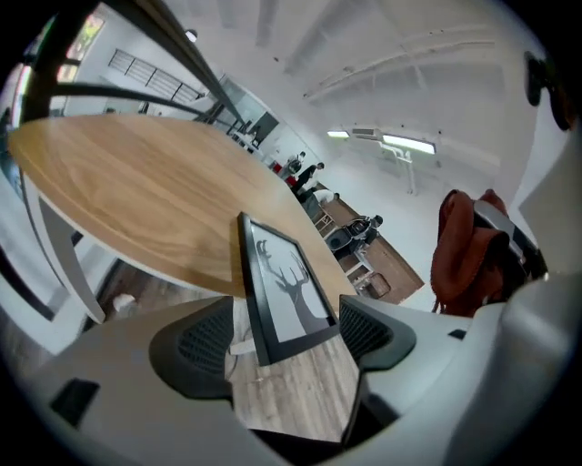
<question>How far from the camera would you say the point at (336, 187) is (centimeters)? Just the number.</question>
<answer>523.1</answer>
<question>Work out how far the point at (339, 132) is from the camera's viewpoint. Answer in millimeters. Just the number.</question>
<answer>3857</answer>
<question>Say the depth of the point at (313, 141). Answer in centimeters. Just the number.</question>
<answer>551.6</answer>
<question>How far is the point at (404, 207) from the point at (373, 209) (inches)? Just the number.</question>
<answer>34.6</answer>
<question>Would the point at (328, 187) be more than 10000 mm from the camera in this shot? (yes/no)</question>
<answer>No.</answer>
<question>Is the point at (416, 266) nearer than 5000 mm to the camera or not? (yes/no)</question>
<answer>Yes.</answer>
